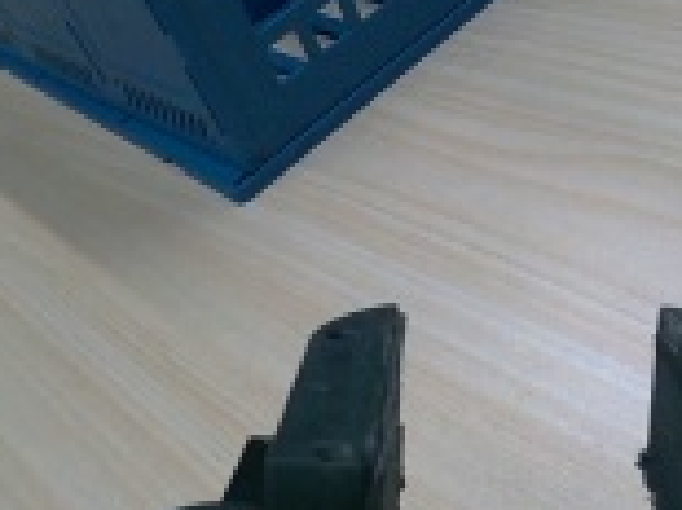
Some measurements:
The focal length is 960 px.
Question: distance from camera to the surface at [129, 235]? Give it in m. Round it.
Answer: About 0.32 m.

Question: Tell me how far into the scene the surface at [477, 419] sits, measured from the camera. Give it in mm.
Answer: 207 mm, roughly.

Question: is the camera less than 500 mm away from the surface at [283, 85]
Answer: yes

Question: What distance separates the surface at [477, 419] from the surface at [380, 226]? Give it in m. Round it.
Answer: roughly 0.08 m

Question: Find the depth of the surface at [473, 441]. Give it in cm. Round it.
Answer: It's about 20 cm away.

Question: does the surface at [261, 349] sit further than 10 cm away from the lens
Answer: yes

